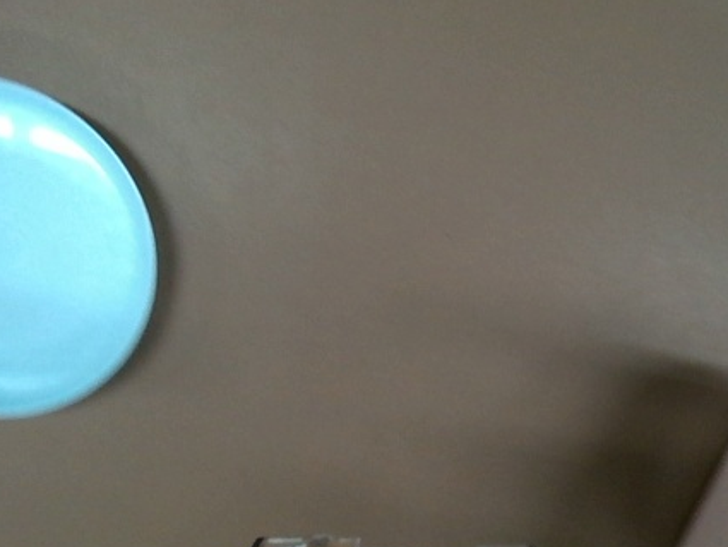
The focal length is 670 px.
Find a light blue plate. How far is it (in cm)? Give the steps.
Location: (21, 246)
Edge pixels: (18, 84), (18, 415)
Span in pixels = 415 - 84 = 331 px
Physical span: about 18.5 cm
Depth = focal length * physical span / span in pixels = 670 * 18.5 / 331 = 37.4 cm
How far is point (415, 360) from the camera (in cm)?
41.5
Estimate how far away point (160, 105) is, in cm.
37.4
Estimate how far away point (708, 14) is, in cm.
39.0
